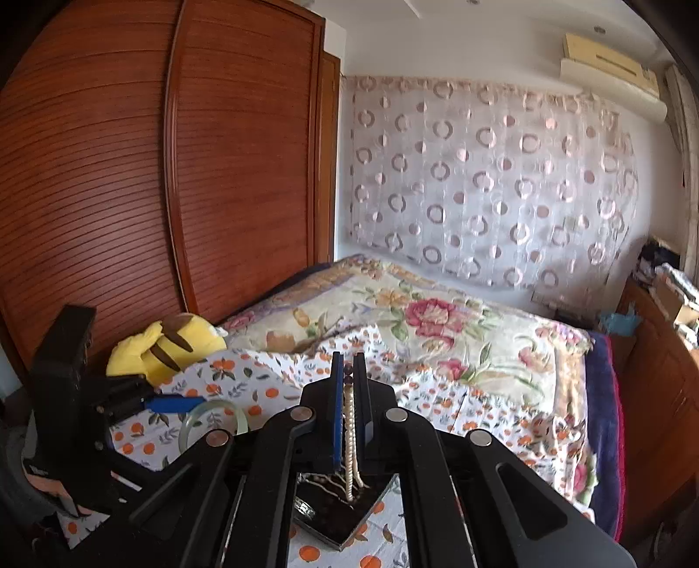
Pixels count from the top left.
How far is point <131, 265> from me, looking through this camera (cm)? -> Approx. 65.2 centimeters
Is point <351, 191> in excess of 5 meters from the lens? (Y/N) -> N
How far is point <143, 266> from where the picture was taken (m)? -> Approx. 0.693 meters
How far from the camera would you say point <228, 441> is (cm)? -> Approx. 6.6 centimeters
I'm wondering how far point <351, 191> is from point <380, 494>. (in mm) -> Approx. 2235 millimeters
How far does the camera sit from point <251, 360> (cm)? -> Approx. 44.0 centimeters
